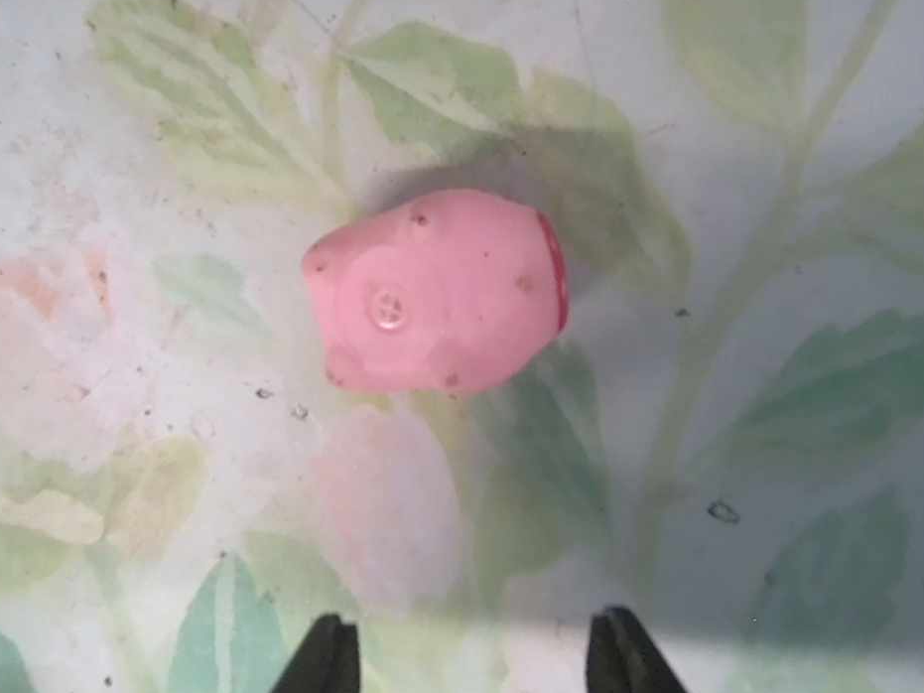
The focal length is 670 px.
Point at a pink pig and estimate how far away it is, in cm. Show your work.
Pixel: (437, 287)
Edges: (319, 326), (564, 266)
Size in pixels = sqrt((564 - 319)^2 + (326 - 266)^2) = 252 px
Physical size ≈ 4.1 cm
Distance = focal length * physical size / size in pixels = 670 * 4.1 / 252 = 10.9 cm
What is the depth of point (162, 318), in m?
0.139
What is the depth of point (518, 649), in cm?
13.2
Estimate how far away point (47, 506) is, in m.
0.144
